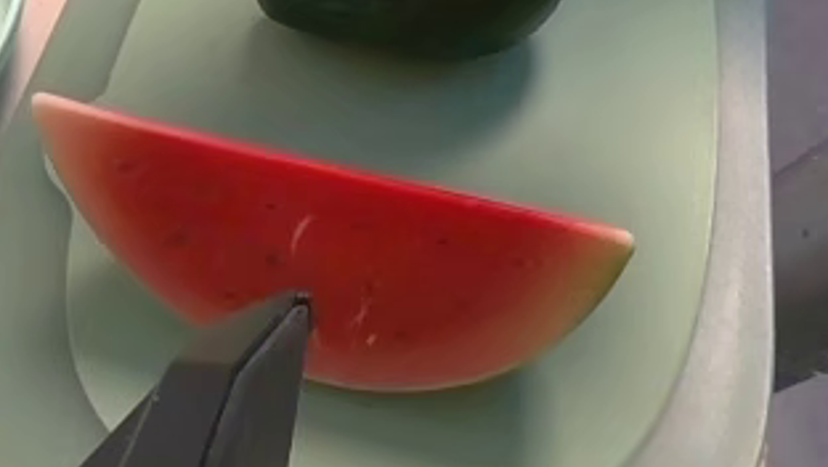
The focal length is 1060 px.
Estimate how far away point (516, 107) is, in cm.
29.2
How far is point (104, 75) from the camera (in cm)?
29.0
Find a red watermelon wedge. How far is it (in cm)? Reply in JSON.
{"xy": [441, 287], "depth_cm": 20.2}
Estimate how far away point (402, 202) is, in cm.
19.3
